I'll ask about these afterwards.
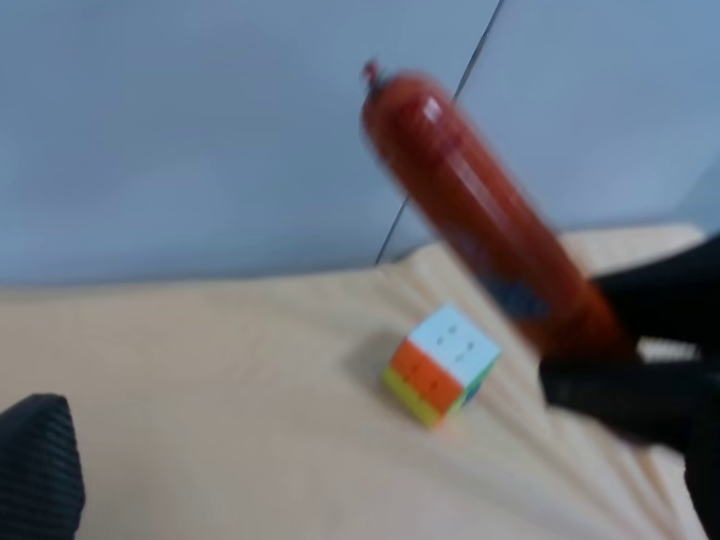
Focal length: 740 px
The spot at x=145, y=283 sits 57.4 centimetres from the camera.
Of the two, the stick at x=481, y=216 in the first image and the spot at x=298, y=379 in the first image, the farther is the spot at x=298, y=379 in the first image.
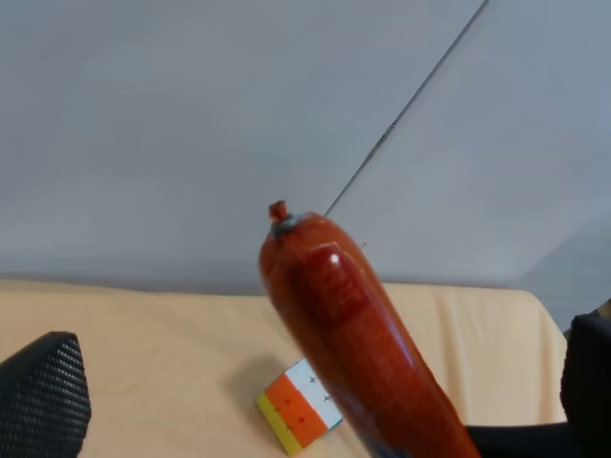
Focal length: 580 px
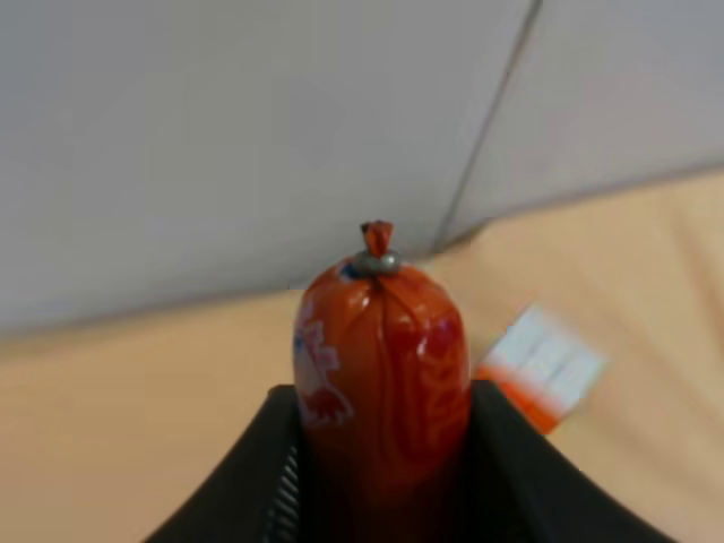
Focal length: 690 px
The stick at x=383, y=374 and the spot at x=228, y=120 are 30.7 centimetres apart.
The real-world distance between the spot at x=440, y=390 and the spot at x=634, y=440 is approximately 41.4 centimetres.
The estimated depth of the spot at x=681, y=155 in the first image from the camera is 81.6 centimetres.
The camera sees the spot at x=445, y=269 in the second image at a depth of 75.4 centimetres.
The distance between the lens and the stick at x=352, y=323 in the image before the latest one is 14.6 centimetres.
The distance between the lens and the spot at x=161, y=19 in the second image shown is 35.9 centimetres.
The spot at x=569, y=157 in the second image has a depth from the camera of 64.6 centimetres.
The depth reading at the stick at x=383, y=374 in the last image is 9.4 centimetres.
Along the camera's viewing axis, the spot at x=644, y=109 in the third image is 56.2 centimetres out.
